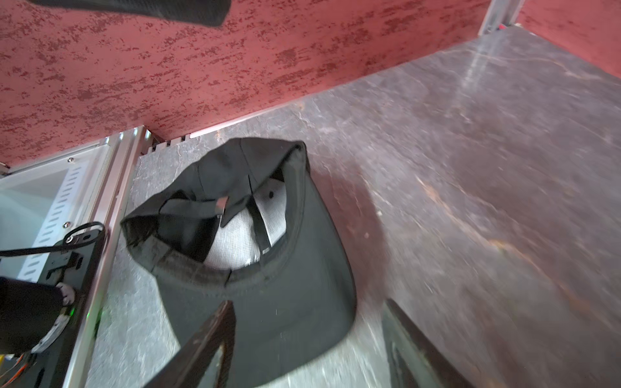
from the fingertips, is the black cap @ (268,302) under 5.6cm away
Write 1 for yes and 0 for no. 0
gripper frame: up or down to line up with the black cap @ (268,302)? down
